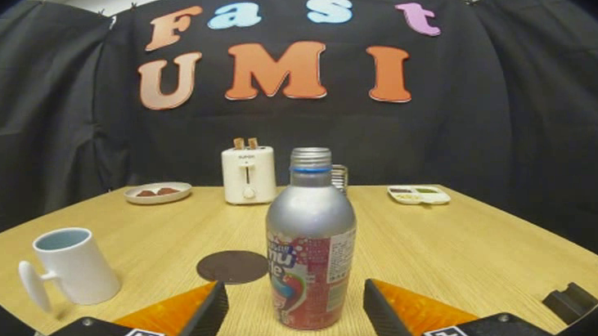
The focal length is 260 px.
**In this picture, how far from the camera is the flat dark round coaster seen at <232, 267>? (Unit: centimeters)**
33 cm

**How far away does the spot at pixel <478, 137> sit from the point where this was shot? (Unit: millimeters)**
916 mm

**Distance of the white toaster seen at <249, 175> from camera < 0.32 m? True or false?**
False

